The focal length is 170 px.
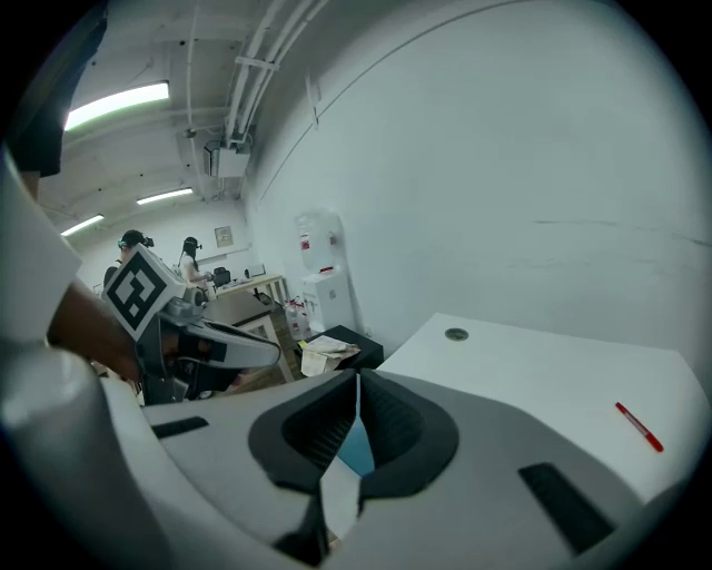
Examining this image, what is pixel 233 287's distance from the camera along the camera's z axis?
7.244ft

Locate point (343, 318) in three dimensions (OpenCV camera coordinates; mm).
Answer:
(-120, 258, 1301)

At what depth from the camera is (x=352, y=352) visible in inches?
32.84

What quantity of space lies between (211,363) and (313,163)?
5.193ft

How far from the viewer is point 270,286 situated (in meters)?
3.281

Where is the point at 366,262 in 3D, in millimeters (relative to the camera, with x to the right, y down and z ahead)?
(53, -159, 1108)

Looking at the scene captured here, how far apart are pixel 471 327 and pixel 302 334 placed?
182.4cm

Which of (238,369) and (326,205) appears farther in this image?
(326,205)

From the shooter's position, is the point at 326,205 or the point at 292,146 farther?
the point at 292,146

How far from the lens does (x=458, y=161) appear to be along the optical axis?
21.09 inches

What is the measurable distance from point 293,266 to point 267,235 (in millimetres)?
1104

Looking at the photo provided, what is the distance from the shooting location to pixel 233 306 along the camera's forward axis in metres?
1.118

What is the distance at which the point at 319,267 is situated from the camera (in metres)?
1.207

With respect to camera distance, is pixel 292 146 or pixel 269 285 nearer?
pixel 292 146

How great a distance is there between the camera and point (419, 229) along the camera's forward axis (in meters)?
0.770

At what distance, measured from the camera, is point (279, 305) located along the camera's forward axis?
3.386 meters

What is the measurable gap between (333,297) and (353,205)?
66.0cm
